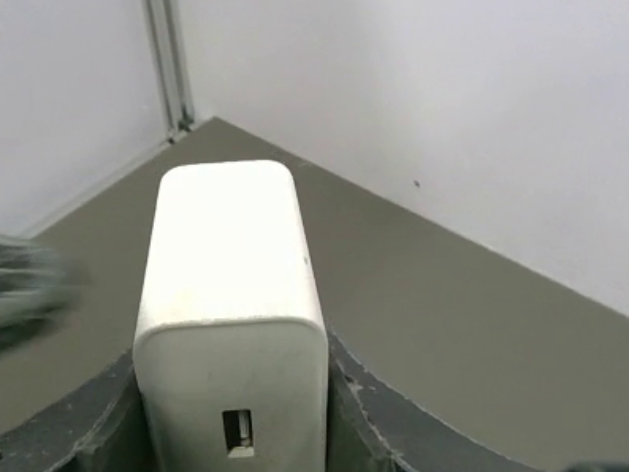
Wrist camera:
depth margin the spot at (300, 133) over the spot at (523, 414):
8.3 inches.
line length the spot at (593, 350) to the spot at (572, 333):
0.9 inches.
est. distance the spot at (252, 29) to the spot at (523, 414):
18.1 inches.
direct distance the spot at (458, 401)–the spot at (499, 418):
1.3 inches.
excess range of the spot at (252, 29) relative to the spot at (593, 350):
4.5 inches.
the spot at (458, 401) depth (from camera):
20.2 inches.
